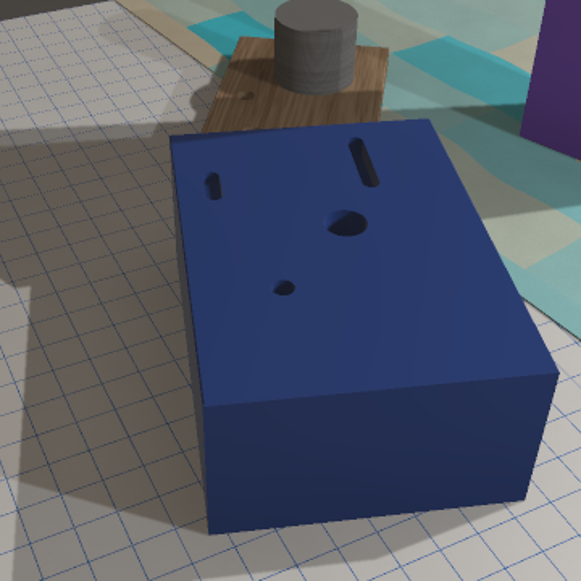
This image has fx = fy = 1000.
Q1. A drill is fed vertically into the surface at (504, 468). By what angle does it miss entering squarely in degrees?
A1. 90

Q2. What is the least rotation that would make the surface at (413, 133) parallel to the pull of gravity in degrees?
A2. 90

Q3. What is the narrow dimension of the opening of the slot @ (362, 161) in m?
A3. 0.006

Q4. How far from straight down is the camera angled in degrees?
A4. 50

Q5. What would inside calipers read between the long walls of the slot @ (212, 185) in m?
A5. 0.005

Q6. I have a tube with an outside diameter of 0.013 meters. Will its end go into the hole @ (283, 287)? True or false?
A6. False

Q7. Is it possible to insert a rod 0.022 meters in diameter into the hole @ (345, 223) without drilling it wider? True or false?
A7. False

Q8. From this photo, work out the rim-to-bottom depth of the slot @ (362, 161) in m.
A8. 0.006

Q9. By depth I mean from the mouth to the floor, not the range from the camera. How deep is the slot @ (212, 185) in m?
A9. 0.004

